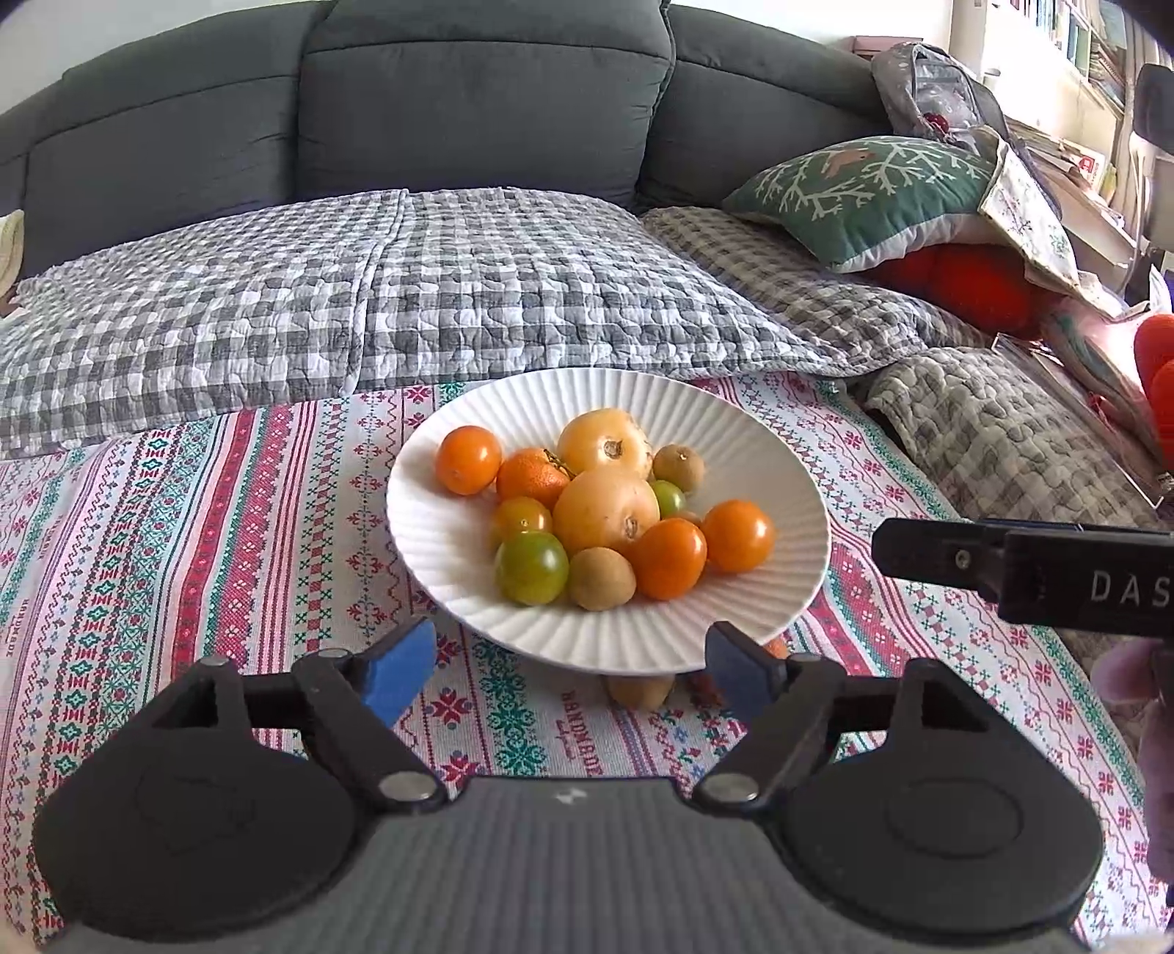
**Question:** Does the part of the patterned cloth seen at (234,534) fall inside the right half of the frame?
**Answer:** no

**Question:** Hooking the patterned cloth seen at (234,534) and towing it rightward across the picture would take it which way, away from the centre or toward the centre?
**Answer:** toward the centre

